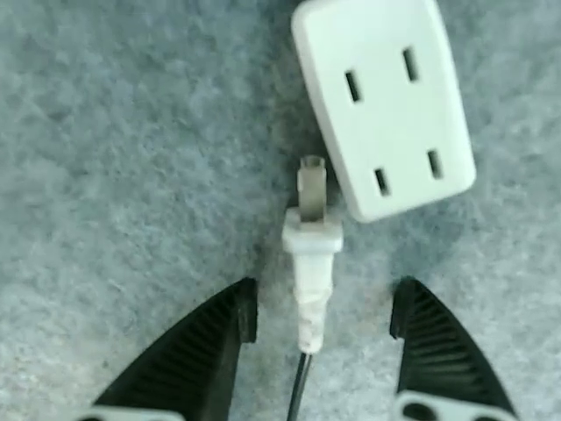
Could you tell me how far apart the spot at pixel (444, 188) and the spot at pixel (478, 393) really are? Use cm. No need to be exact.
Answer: Measured point to point, the spot at pixel (444, 188) and the spot at pixel (478, 393) are 4 centimeters apart.
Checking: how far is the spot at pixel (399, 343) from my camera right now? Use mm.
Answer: From where the picture was taken, the spot at pixel (399, 343) is about 125 millimeters away.
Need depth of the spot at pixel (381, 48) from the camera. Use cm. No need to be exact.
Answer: Measured from the camera, the spot at pixel (381, 48) is 8 centimeters away.
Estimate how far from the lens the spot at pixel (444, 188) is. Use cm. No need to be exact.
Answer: The spot at pixel (444, 188) sits 9 centimeters from the camera.
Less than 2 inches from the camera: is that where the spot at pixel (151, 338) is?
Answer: nope
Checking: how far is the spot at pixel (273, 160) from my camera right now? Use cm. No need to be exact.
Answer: The spot at pixel (273, 160) sits 10 centimeters from the camera.
